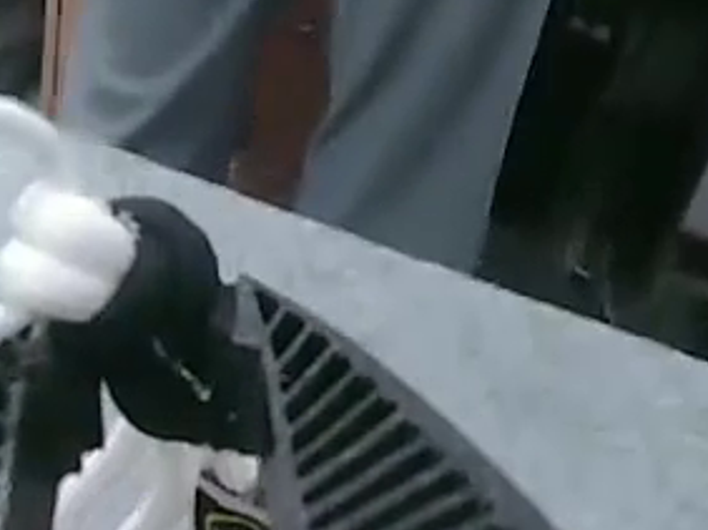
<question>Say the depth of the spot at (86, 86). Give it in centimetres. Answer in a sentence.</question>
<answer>Looking through the camera, the spot at (86, 86) is about 94.7 centimetres away.</answer>
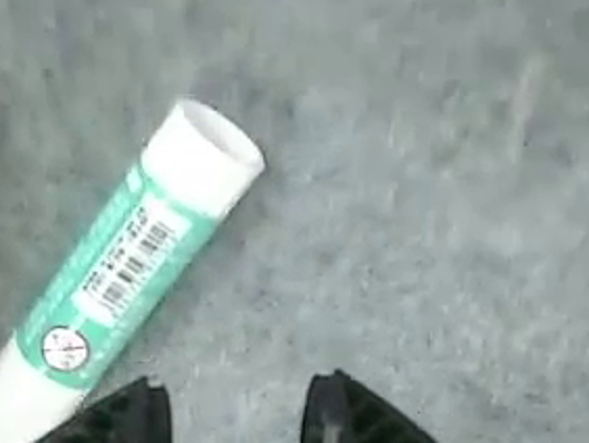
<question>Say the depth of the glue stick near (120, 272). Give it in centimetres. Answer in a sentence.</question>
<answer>Looking through the camera, the glue stick near (120, 272) is about 17.7 centimetres away.</answer>
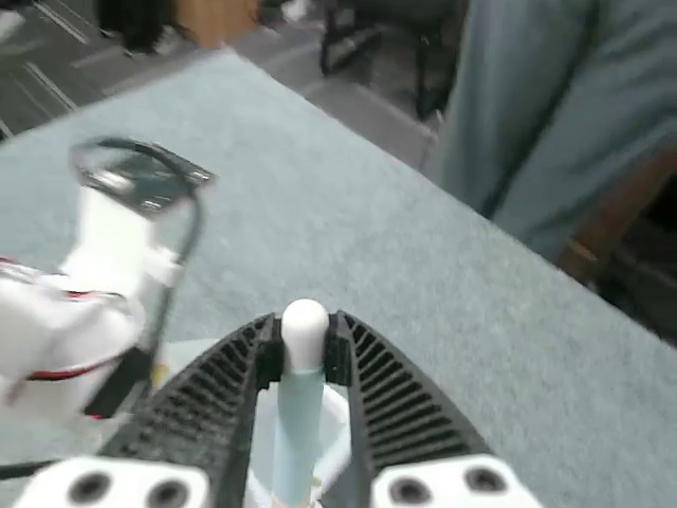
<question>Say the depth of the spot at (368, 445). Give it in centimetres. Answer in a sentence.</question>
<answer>Looking through the camera, the spot at (368, 445) is about 8.6 centimetres away.</answer>
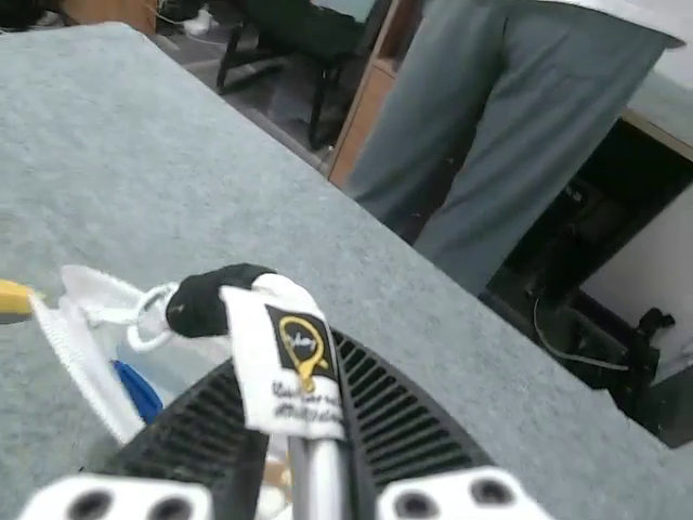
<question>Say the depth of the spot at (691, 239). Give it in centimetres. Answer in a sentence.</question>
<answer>Looking through the camera, the spot at (691, 239) is about 141.6 centimetres away.</answer>
